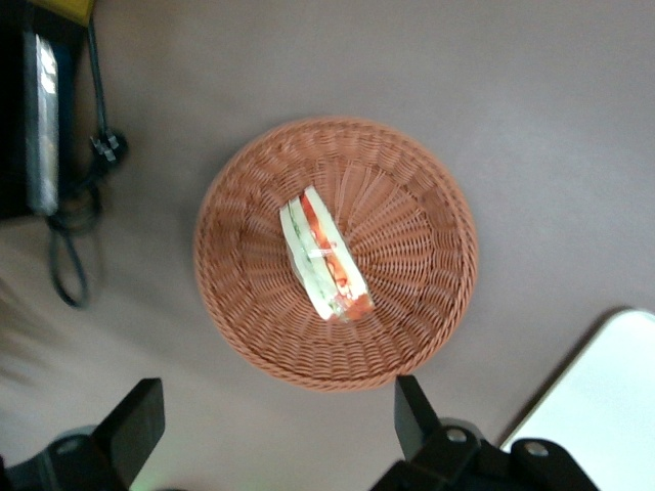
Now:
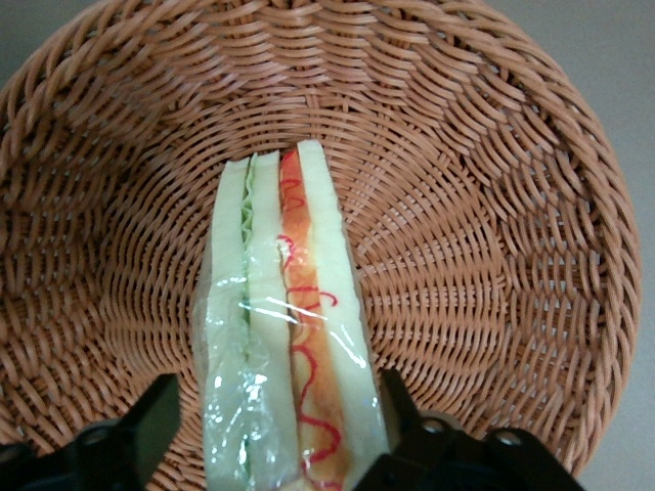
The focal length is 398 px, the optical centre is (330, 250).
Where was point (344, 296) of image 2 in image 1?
[338, 242]
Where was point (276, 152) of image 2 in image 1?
[297, 199]
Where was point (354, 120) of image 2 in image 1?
[324, 171]
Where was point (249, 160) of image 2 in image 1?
[287, 206]
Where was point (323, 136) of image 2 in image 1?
[314, 182]
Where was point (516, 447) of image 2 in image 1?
on the gripper
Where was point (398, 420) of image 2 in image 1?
on the gripper
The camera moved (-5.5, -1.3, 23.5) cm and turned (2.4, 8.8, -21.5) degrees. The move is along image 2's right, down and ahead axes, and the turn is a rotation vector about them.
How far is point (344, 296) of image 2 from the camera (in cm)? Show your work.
In image 1: (338, 242)
Lens distortion: small
Without the rotation = (338, 242) rotated by (-2.4, -8.8, 21.5) degrees = (277, 250)
Disparity in x = 277 - 344 = -67 px
Pixels from centre = 277 - 330 = -53 px
Depth = (focal length · move right - pixels from centre · move ahead) / disparity = (398 · (-5.5) - (-53) · 23.5) / (-67) = (-2189 - (-1245.5)) / (-67) = -943.5 / (-67) = 14.1 cm
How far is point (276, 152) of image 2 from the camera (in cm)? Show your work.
In image 1: (297, 199)
Lens distortion: small
Without the rotation = (297, 199) rotated by (-2.4, -8.8, 21.5) degrees = (254, 194)
Disparity in y = 194 - 152 = 42 px
Pixels from centre = 194 - 250 = -56 px
Depth = (focal length · move down - pixels from centre · move ahead) / disparity = (398 · (-1.3) - (-56) · 23.5) / 42 = (-517.4 - (-1316)) / 42 = 798.6 / 42 = 19.0 cm
